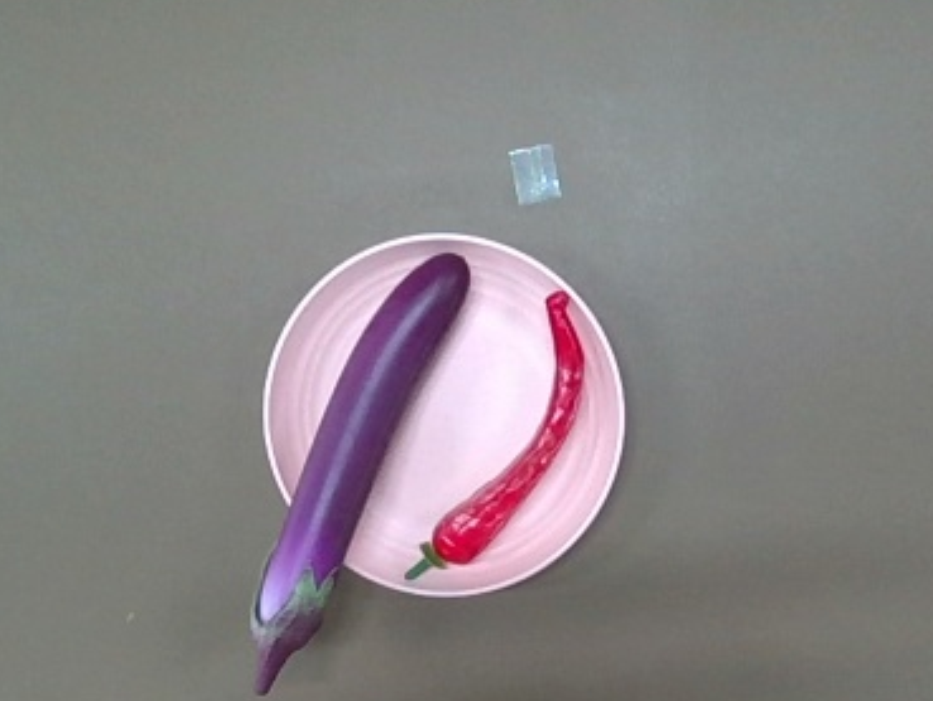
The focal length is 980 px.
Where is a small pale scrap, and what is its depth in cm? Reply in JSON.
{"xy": [532, 163], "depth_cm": 54.2}
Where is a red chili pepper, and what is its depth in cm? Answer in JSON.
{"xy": [471, 525], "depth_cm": 53.7}
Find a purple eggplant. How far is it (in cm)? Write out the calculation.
Location: (403, 335)
Edge pixels: (258, 663), (437, 256)
Apparent size = √((437 - 258)² + (663 - 256)²) = 445 px
True size ≈ 23.5 cm
Distance = focal length × true size / apparent size = 980 × 23.5 / 445 = 51.8 cm
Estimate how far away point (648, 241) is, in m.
0.544
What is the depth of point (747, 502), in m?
0.556
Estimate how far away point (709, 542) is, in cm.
55.9
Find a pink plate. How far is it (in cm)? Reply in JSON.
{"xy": [476, 411], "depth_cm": 55.0}
